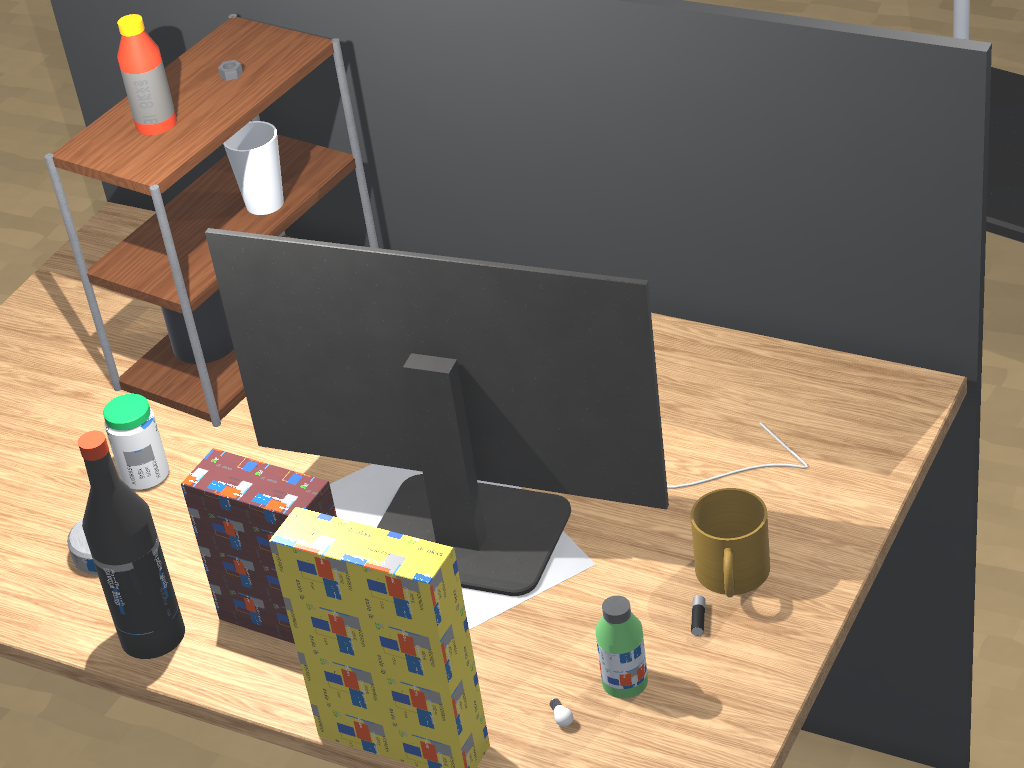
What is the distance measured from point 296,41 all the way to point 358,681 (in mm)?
936

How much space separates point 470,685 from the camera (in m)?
2.212

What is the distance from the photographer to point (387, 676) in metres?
2.200

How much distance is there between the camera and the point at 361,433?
8.183 ft

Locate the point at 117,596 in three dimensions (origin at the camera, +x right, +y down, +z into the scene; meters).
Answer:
(-0.442, 0.238, 2.393)

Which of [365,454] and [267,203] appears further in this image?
[267,203]

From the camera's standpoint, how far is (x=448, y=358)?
236.5 centimetres

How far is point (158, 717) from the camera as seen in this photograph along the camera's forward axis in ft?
11.278

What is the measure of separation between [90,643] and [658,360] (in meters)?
0.809

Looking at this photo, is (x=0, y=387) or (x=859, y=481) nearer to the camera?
(x=859, y=481)

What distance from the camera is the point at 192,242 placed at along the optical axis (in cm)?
275.7

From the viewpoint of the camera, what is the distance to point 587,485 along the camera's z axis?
242.0 centimetres

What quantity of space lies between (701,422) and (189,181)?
2.983ft

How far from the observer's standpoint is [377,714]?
88.67 inches

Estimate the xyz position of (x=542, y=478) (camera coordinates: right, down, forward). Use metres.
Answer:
(0.035, 0.108, 2.438)

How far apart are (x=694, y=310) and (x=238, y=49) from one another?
2.254 ft

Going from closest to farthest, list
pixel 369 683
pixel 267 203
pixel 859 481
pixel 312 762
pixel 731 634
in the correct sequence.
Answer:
pixel 369 683, pixel 731 634, pixel 859 481, pixel 267 203, pixel 312 762
